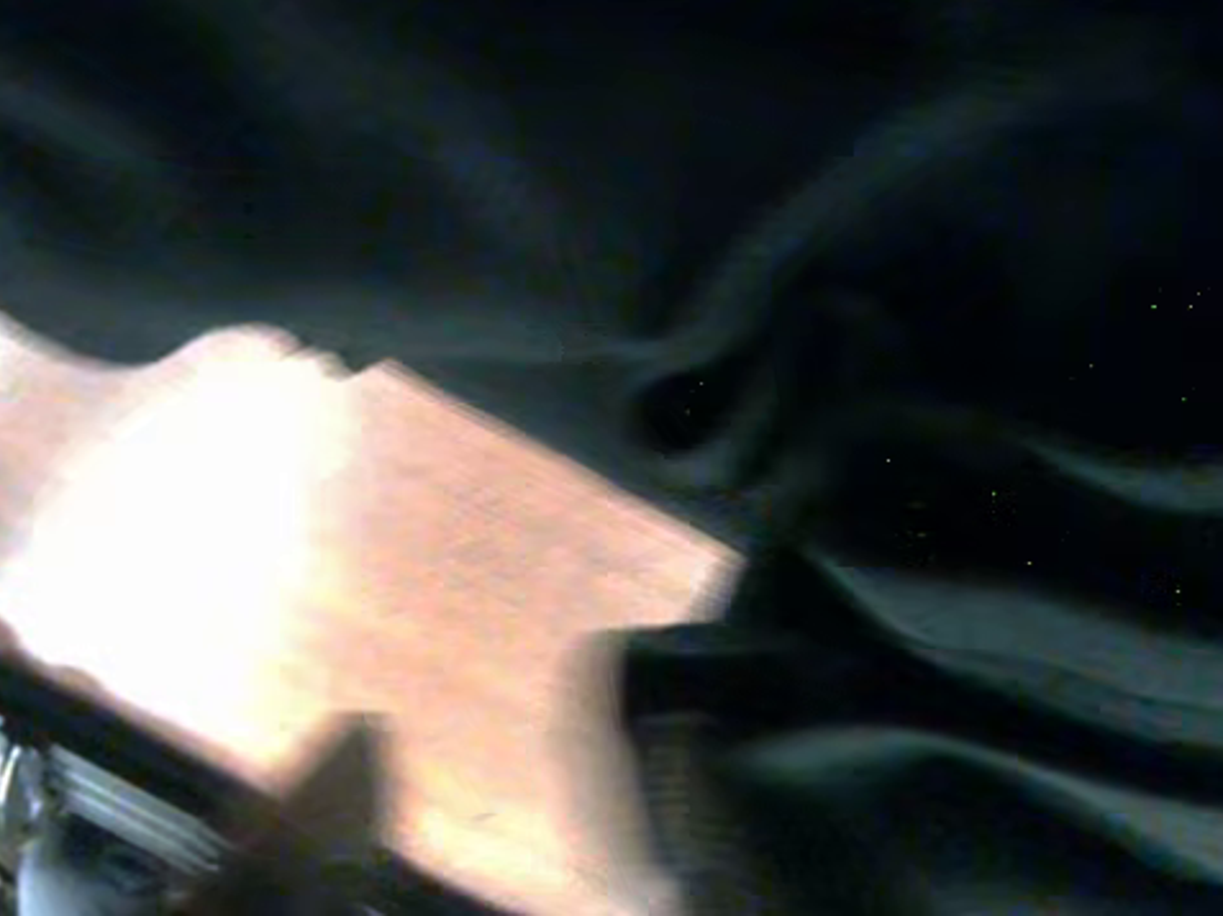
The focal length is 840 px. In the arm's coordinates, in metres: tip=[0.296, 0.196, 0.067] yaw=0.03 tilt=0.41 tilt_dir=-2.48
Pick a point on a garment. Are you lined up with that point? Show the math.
Garment: at (529, 162)
Going straight down, the gripper lands at: (659, 401)
Error right in the picture: about -0.012 m
Error up in the picture: about 0.054 m
Picture right, in the arm's axes = (cos(yaw), sin(yaw)) = (cos(0.03), sin(0.03)) = (1.000, 0.030)
Picture up, in the arm's axes = (-sin(yaw), cos(yaw)) = (-0.030, 1.000)
Move = error right * picture right + error up * picture up = -0.012 * (1.000, 0.030) + 0.054 * (-0.030, 1.000) = (-0.014, 0.054) m
Goal = tip + move = (0.296, 0.196) + (-0.014, 0.054) = (0.282, 0.250) m
Distance to move = sqrt((-0.014)^2 + 0.054^2) = 0.056 m
Lined up (within 0.02 m)? 0.056 >= 0.02, so no
